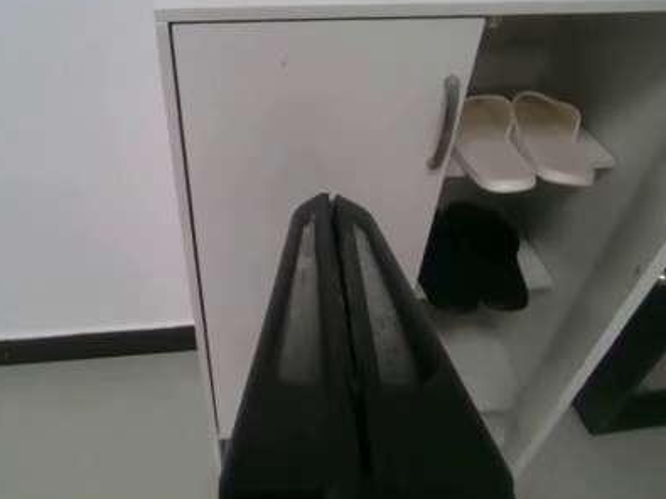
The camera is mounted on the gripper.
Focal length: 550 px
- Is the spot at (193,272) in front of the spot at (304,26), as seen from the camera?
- no
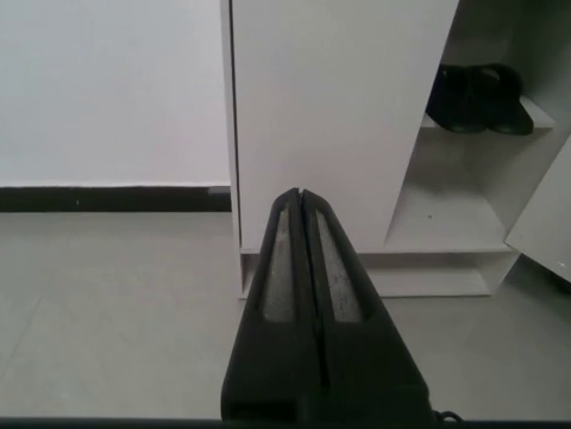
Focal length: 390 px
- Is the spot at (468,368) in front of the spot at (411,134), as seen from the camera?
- no
